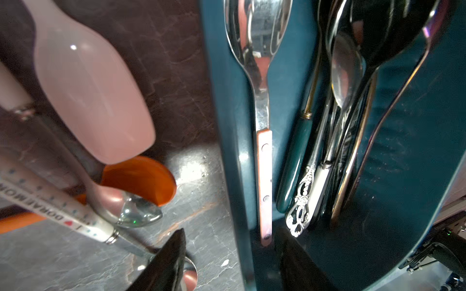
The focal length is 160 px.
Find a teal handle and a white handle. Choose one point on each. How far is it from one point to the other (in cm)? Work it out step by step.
Teal handle: pixel (300, 138), depth: about 13.0 cm
White handle: pixel (264, 134), depth: about 11.7 cm
Offset in the image plane: about 3.1 cm
Depth offset = 13.0 - 11.7 = 1.3 cm
Total distance = sqrt(offset in the image plane^2 + depth offset^2) = sqrt(3.1^2 + 1.3^2) = 3.4 cm
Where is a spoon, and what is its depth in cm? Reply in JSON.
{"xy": [256, 20], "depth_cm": 8.6}
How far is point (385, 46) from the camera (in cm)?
9.5
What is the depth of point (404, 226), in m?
0.15
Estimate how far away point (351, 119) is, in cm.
13.0
